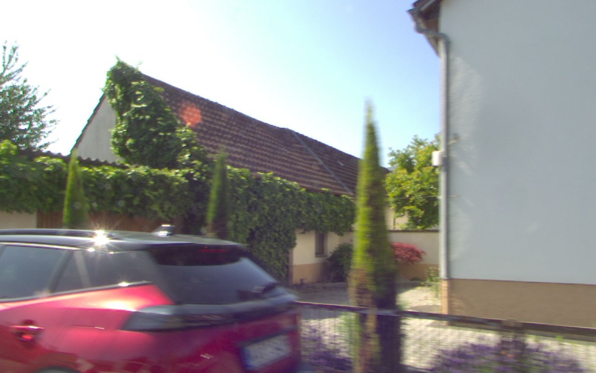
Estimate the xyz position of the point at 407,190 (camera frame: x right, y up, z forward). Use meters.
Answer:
(3.97, -0.15, 17.36)

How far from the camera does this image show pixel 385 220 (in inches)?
158

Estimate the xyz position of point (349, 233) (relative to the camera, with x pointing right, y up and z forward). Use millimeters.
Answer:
(1870, -1642, 17080)

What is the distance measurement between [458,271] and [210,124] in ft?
24.9

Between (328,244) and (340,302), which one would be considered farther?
(328,244)

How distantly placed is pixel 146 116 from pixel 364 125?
7.92 meters

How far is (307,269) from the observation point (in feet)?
49.2

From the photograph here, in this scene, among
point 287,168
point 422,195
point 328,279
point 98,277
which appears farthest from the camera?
point 422,195

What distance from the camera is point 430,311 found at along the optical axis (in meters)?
8.86

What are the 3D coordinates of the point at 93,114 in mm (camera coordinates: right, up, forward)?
(-5366, 1808, 12264)

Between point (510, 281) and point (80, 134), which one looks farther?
point (80, 134)

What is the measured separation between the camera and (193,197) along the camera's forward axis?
9546 mm

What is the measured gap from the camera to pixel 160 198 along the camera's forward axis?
854cm

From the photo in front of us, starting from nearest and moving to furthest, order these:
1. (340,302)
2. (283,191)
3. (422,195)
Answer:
(340,302)
(283,191)
(422,195)

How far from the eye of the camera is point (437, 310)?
904 cm

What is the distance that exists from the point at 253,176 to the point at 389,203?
7140 mm

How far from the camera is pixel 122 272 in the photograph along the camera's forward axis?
8.02 ft

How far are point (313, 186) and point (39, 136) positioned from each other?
24.0 metres

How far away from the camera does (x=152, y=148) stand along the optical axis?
10.5 meters

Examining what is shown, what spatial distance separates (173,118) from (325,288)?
6.29m

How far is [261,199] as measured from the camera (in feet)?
36.2

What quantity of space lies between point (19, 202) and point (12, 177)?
0.36 metres

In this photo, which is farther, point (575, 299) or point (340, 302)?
point (340, 302)
